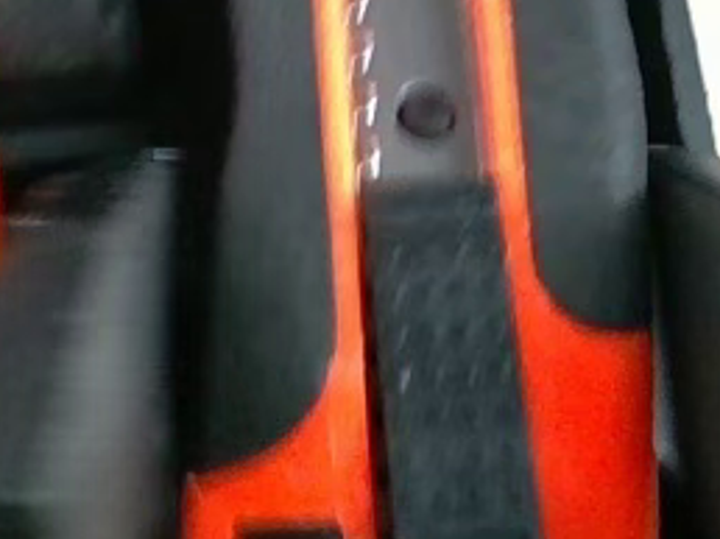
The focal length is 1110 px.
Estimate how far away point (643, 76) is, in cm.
10.6
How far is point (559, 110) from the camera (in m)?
0.09
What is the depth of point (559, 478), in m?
0.08
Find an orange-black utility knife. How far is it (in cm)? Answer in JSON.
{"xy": [428, 361], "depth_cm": 8.4}
